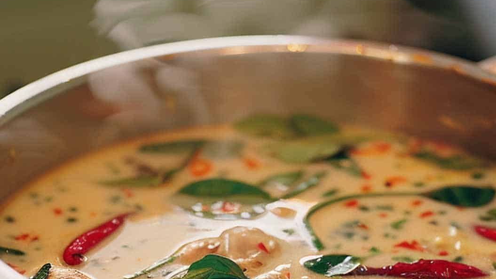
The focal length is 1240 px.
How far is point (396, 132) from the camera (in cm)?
68.0
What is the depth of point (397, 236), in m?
0.561
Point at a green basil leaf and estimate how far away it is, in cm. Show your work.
Pixel: (220, 195)
Opposite edges: (172, 197), (271, 201)
Size in pixels = √((271 − 172)² + (201 − 197)²) = 99 px
Physical size ≈ 4.8 cm
Distance = focal length × physical size ÷ size in pixels = 1240 × 4.8 ÷ 99 = 60.1 cm
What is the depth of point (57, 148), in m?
0.624
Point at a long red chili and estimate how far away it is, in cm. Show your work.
Pixel: (423, 270)
Opposite edges: (348, 272), (487, 274)
Size in pixels = √((487 − 348)² + (274 − 272)²) = 139 px
Physical size ≈ 5.8 cm
Distance = focal length × physical size ÷ size in pixels = 1240 × 5.8 ÷ 139 = 51.7 cm
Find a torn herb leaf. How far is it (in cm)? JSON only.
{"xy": [215, 272], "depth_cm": 48.9}
